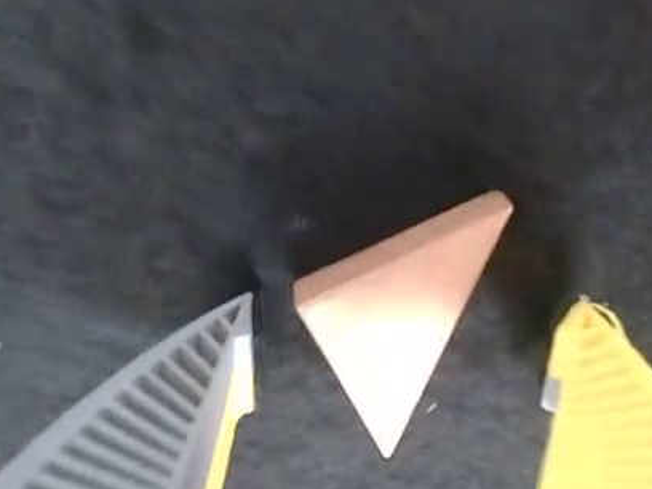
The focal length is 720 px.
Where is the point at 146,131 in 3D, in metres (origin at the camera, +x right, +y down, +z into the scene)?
(-0.024, -0.015, 0.097)

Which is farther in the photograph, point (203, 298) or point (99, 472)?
point (203, 298)

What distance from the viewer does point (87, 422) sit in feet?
0.308

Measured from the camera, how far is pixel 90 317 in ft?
0.363

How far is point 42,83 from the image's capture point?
0.306ft

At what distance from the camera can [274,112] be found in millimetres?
98

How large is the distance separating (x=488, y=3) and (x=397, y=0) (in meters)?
0.012

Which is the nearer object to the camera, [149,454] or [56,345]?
[149,454]

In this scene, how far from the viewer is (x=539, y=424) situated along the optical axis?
12.9 centimetres

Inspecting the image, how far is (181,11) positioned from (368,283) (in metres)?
0.048

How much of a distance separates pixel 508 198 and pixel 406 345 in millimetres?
29

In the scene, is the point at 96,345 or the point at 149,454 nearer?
the point at 149,454

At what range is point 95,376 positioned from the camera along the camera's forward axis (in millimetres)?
116

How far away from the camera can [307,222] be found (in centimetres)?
10.6

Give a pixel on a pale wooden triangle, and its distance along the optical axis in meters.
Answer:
[398, 306], 0.114 meters

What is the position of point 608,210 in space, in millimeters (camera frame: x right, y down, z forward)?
(42, -5, 109)

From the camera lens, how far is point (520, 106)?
100 millimetres

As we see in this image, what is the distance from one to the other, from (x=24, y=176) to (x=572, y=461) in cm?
8.0
